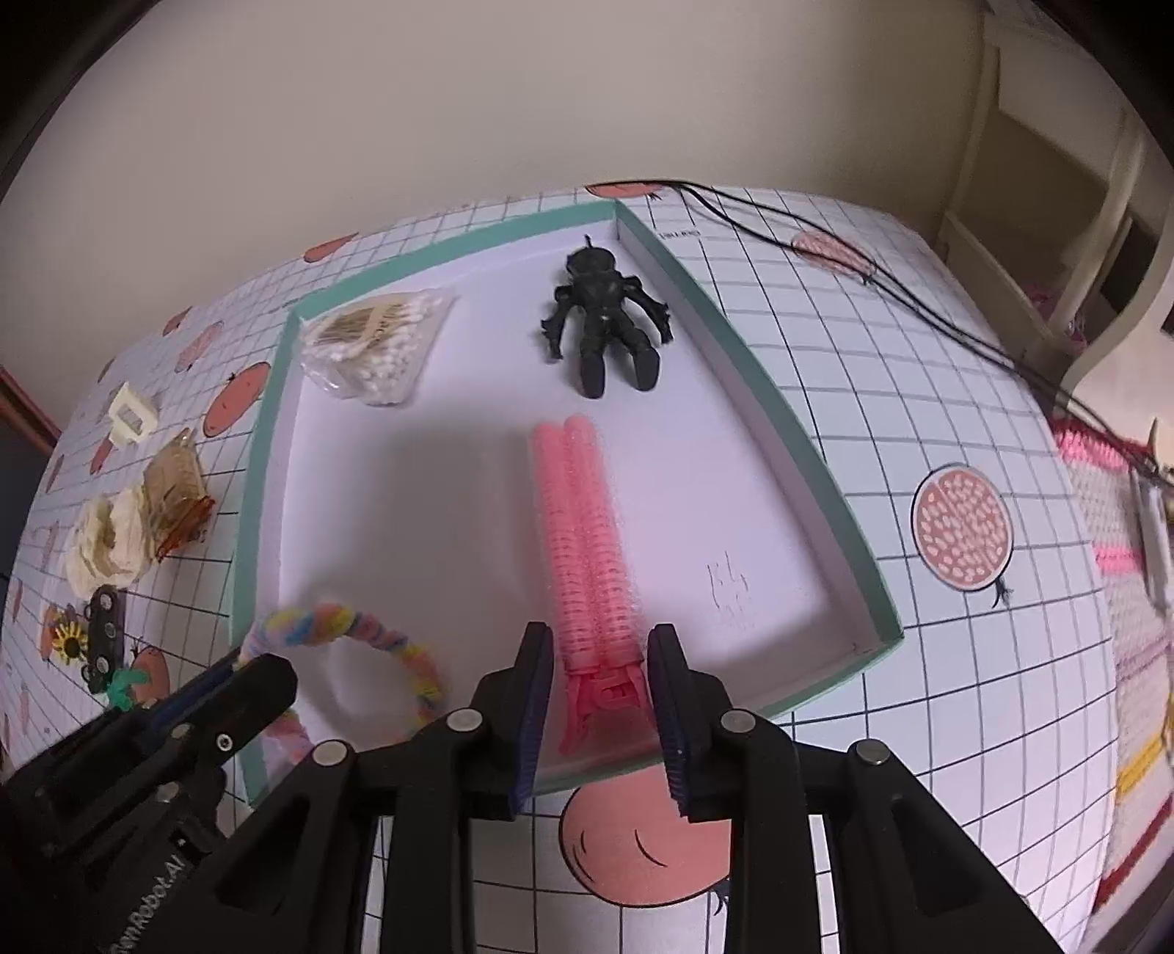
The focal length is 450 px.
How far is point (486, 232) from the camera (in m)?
0.238
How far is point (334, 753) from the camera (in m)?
0.064
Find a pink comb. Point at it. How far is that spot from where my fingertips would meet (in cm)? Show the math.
Where the fingertips would meet: at (598, 642), depth: about 12.9 cm
Pink comb: at (601, 650), depth: about 12.0 cm
Forward = object depth - fingertip depth = 12.0 - 12.9 = -0.9 cm
Right of the fingertips: about 0.1 cm
Down from the fingertips: about 0.0 cm
Total distance = sqrt(forward^2 + right^2 + down^2) = sqrt((-0.9)^2 + 0.1^2 + 0.0^2) = 0.9 cm
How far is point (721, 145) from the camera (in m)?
0.295
